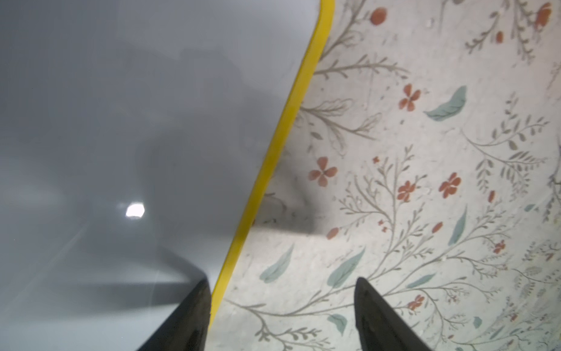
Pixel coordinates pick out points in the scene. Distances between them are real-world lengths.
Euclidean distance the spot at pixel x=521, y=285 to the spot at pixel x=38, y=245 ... 0.377 m.
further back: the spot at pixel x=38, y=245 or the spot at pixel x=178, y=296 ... The spot at pixel x=178, y=296.
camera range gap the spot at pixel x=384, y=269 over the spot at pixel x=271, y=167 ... 0.047 m.
